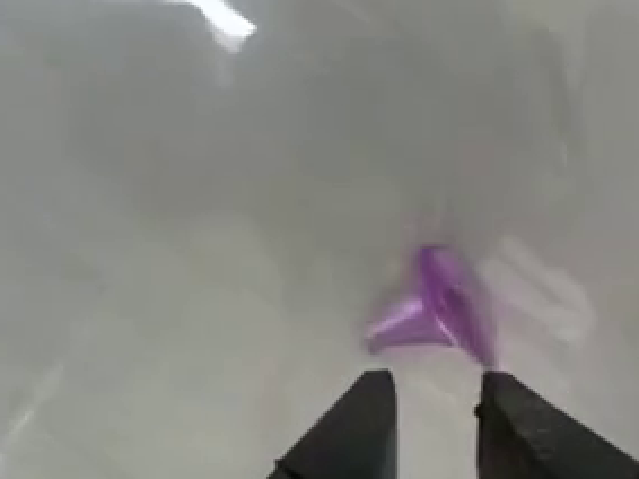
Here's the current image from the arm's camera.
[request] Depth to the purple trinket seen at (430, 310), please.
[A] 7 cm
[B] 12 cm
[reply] [B] 12 cm
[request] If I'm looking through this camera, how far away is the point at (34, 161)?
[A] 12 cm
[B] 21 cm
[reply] [A] 12 cm
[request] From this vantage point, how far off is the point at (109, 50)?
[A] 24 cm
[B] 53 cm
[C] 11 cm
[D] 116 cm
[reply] [C] 11 cm
